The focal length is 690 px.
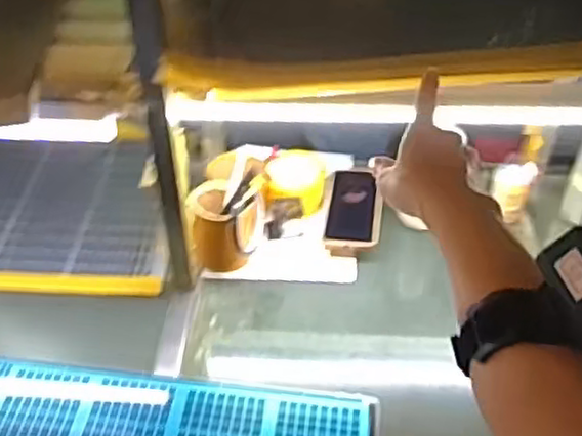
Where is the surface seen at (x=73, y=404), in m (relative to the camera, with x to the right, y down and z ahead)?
(-0.267, 0.228, 0.798)

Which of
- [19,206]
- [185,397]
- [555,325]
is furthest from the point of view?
[19,206]

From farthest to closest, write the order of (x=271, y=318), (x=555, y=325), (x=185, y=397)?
(x=271, y=318), (x=185, y=397), (x=555, y=325)

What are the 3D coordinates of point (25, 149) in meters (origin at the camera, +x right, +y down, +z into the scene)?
(-0.470, -0.119, 1.193)

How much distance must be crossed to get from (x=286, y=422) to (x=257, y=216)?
1.033ft

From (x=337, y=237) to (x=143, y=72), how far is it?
39.8 cm

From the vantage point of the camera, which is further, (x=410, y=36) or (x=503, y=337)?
(x=410, y=36)

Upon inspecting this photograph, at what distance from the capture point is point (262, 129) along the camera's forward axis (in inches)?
67.38

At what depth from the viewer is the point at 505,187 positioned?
1.007 metres

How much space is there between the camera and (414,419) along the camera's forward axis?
77.4cm

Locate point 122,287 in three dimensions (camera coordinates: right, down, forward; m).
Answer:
(-0.240, 0.098, 0.948)

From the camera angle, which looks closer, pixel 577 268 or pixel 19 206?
pixel 577 268

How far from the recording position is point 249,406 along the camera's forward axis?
798 millimetres

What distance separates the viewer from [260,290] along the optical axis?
97.0 centimetres

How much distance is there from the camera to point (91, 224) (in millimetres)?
1051

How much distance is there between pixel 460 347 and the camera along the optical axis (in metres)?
0.416

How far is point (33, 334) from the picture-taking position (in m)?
0.920

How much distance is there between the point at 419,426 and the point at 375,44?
43.3 centimetres

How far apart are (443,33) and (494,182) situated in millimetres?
256

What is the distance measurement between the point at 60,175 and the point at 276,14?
0.511 metres

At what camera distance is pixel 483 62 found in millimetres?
790

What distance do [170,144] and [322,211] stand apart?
0.334 metres

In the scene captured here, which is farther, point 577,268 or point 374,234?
point 374,234
